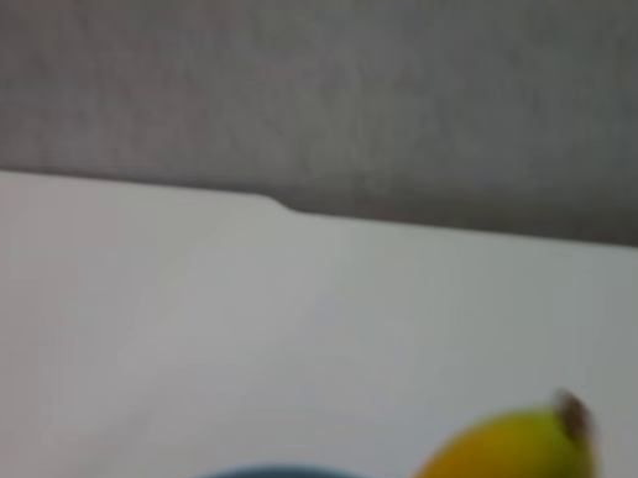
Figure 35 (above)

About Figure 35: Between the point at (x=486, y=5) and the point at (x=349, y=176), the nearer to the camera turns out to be the point at (x=486, y=5).
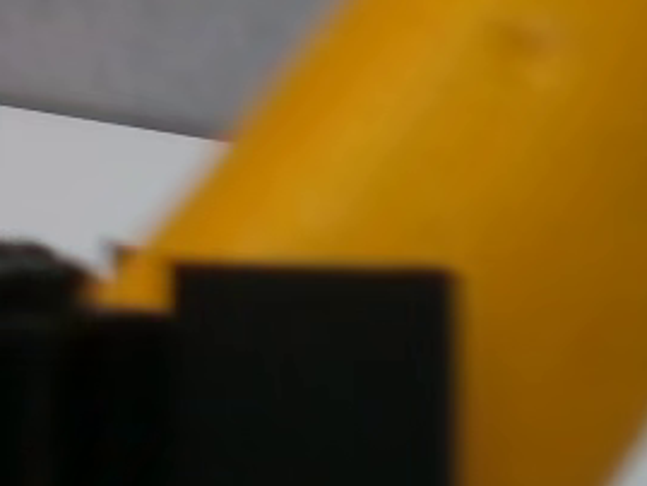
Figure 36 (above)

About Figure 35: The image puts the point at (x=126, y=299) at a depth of 0.533 m.
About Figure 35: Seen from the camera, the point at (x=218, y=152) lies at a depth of 0.662 m.
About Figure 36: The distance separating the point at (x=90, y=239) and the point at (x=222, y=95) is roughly 0.114 m.
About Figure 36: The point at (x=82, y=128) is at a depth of 0.719 m.
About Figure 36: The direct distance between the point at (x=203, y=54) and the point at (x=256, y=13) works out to 0.041 m.
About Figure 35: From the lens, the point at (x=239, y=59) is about 0.604 m away.
